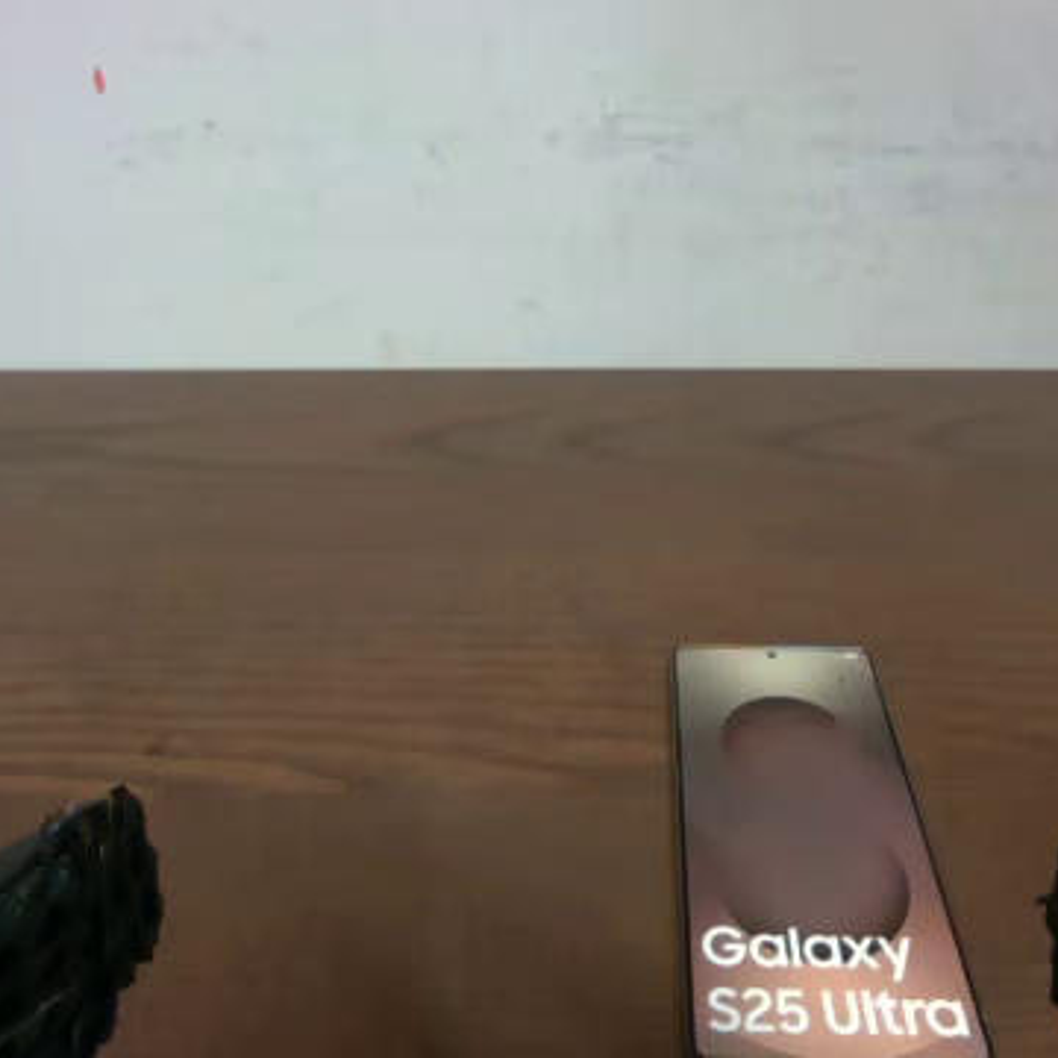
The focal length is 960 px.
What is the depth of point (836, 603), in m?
0.412
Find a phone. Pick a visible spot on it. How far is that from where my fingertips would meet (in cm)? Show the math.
Where the fingertips would meet: pixel (596, 868), depth ≈ 9.5 cm
Phone: pixel (824, 965), depth ≈ 25.7 cm
Ahead = object depth − fingertip depth = 25.7 − 9.5 = 16.2 cm
Right of the fingertips ≈ 6.0 cm
Down from the fingertips ≈ 8.4 cm
Distance = √(ahead² + right² + down²) = √(16.2² + 6.0² + 8.4²) = 19.2 cm
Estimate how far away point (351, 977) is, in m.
0.261
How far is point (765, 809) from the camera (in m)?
0.303
